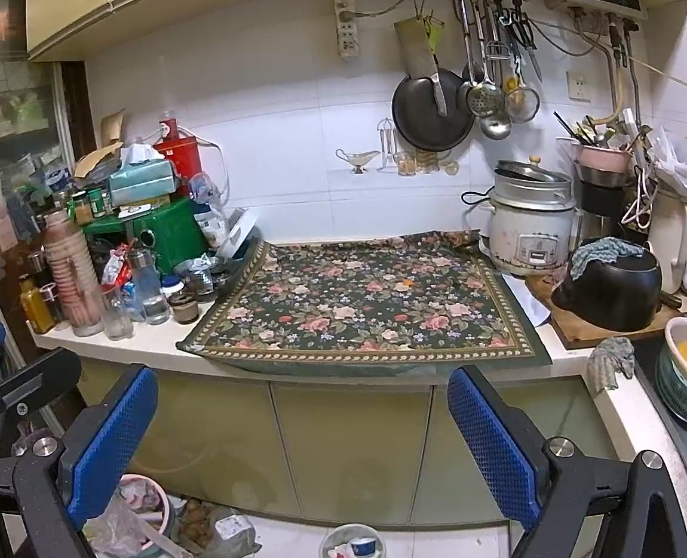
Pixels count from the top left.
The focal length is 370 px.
* **the point at <182, 111> camera range:** 102.9cm
* **camera range to the point at <530, 447>:** 7.9cm
* **the point at <115, 21> distance to camera:** 69.8cm
* **the point at <204, 243> camera depth:** 107.3cm
* **the point at <115, 21> distance from the point at <182, 111>:** 39.4cm
* **range the point at <530, 447> to the point at <204, 243>:** 111.3cm
